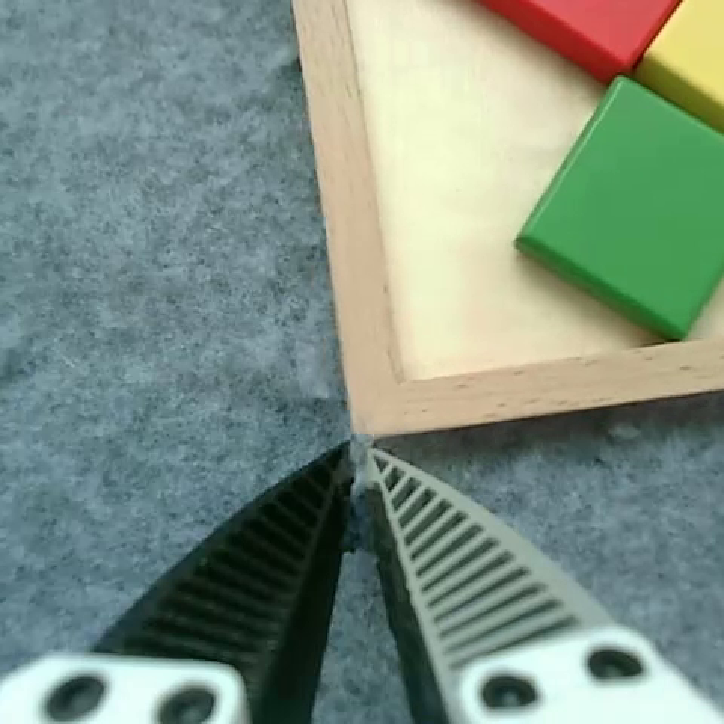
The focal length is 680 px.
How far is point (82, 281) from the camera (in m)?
0.137
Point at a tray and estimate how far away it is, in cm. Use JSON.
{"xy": [341, 227], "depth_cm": 12.9}
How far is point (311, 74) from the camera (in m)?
0.132
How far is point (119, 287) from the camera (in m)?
0.136
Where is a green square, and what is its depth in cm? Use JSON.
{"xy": [650, 204], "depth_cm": 11.9}
